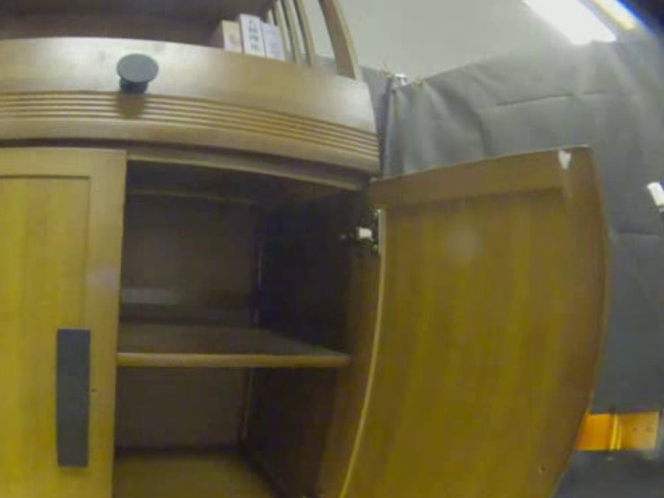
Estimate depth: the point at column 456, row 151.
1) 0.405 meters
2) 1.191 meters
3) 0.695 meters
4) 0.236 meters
2

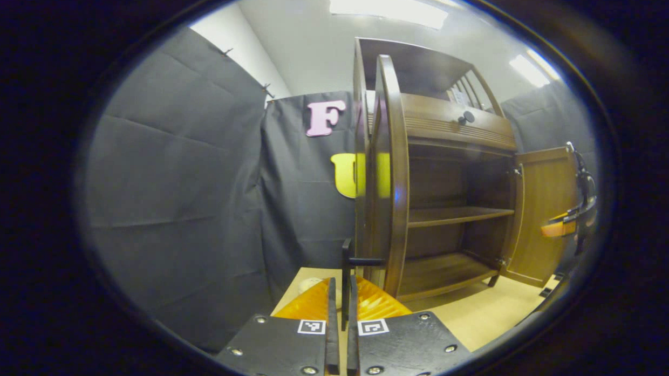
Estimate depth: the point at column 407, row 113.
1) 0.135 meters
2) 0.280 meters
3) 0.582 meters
1

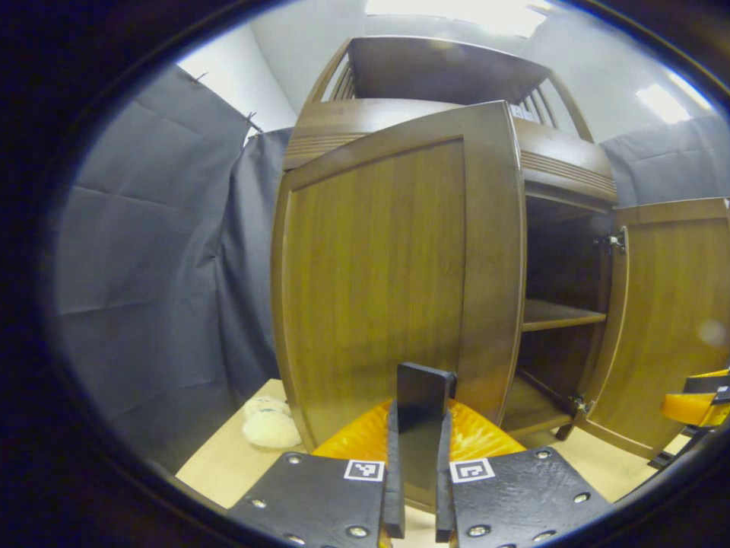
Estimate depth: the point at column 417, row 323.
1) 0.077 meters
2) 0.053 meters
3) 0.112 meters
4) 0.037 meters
1

